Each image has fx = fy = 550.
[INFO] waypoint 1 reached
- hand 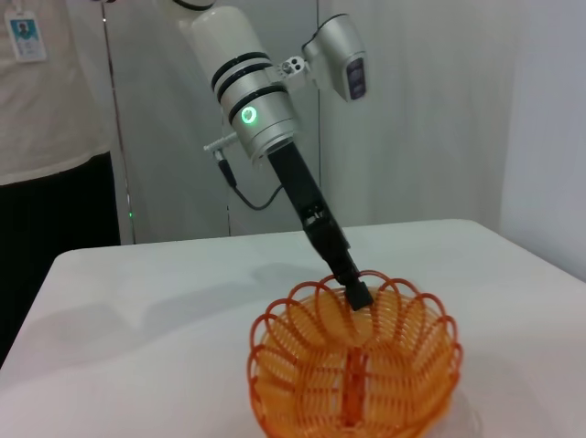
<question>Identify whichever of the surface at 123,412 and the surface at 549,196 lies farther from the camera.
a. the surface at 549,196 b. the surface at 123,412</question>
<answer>a</answer>
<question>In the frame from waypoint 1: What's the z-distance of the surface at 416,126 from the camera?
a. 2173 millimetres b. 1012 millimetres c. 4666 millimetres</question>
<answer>b</answer>
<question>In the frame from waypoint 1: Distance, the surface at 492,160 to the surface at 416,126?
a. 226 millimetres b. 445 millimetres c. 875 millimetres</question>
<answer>a</answer>
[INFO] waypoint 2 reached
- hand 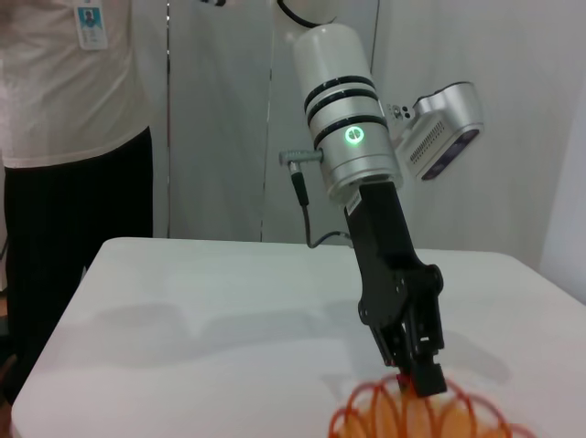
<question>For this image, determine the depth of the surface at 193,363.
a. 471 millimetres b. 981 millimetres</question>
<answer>a</answer>
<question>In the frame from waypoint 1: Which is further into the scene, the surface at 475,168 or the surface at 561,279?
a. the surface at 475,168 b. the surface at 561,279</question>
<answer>a</answer>
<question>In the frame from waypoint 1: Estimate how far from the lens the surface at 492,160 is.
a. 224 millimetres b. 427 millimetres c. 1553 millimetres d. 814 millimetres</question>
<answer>d</answer>
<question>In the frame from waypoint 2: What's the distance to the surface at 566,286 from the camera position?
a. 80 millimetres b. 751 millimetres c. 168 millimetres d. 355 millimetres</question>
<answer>b</answer>
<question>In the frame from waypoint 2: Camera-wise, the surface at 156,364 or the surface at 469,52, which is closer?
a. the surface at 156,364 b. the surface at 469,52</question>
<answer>a</answer>
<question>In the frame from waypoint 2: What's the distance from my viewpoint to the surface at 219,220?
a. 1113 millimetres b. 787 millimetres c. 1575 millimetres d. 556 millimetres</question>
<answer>c</answer>
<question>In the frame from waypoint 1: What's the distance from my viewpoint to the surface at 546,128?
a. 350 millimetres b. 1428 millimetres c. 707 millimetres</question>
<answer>c</answer>
